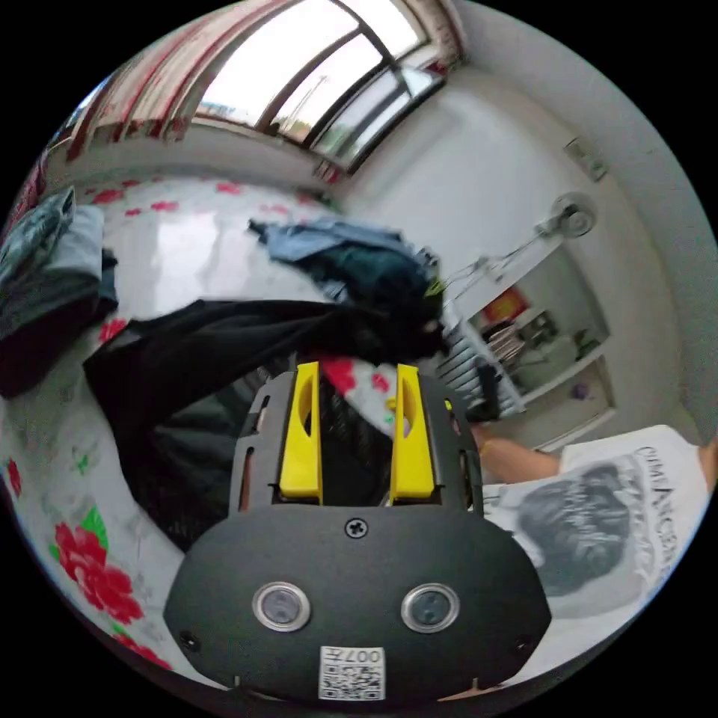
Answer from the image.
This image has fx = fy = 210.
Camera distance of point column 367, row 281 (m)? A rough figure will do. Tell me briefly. 0.81 meters or so.
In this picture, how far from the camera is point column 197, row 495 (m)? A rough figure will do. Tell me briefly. Looks like 0.27 meters.
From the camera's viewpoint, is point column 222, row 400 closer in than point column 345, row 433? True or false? true
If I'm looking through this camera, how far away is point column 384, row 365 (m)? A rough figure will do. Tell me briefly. About 0.87 meters from the camera.
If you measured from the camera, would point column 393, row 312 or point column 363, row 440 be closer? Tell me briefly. Point column 363, row 440 is closer.
